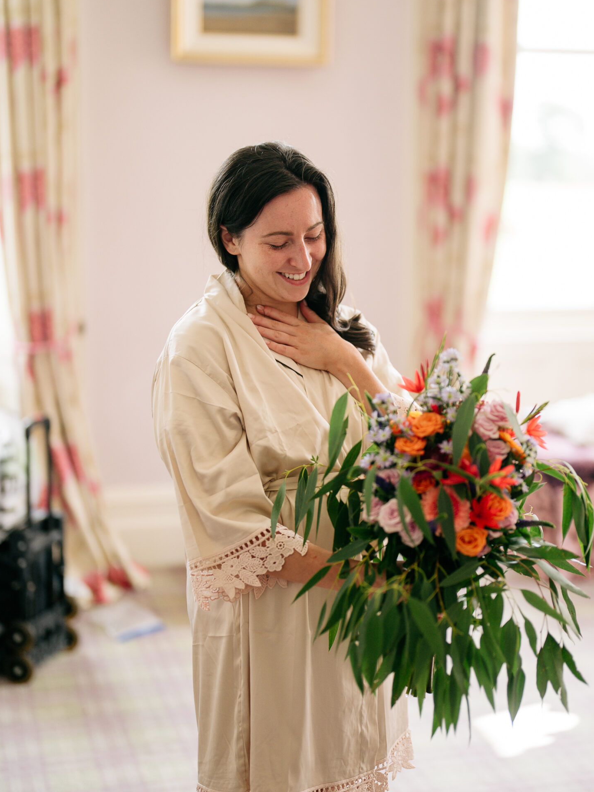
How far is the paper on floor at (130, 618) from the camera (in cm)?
348.8
